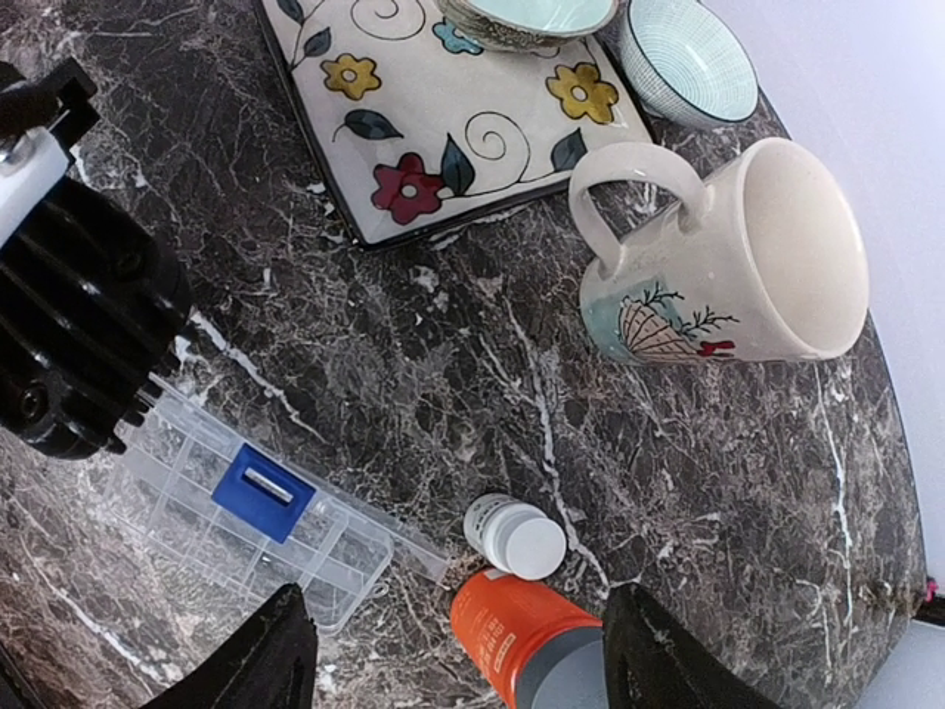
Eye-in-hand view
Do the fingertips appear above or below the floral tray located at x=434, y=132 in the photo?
below
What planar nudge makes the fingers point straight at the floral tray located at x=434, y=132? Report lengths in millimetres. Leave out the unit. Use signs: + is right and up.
[-14, +86]
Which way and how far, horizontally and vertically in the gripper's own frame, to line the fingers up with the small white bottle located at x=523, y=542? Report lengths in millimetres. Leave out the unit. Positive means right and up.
[+27, -71]
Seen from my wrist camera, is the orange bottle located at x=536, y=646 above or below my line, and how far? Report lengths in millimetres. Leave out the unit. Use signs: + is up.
-84
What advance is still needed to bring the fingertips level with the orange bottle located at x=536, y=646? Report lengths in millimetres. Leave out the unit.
42
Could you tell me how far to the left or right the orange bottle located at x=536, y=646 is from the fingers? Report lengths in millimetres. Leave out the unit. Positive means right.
+29
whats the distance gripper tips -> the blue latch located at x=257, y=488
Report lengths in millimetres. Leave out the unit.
70
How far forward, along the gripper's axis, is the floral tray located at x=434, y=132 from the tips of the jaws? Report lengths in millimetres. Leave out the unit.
229
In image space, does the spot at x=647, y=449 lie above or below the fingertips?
above
